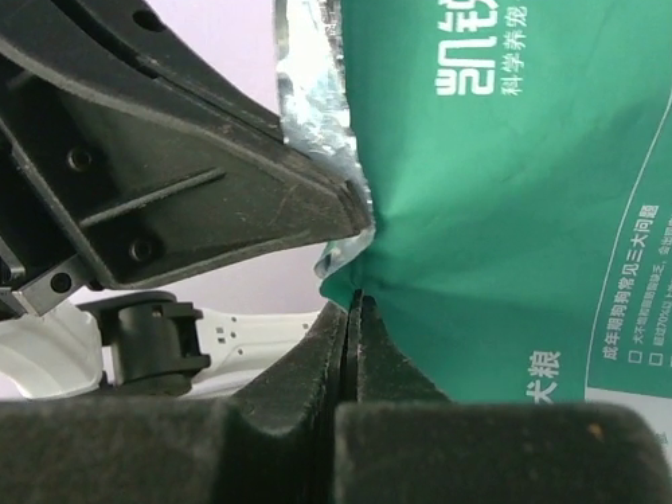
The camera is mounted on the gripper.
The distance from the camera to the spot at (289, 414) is 6.8 cm.
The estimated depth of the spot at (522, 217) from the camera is 12.1 cm.
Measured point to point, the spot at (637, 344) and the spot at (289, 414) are 10.9 cm apart.
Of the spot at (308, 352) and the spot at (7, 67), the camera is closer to the spot at (308, 352).
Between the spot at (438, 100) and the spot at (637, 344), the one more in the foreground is the spot at (438, 100).
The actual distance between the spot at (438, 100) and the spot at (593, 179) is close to 4.0 cm.
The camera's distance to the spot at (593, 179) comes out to 11.5 cm.
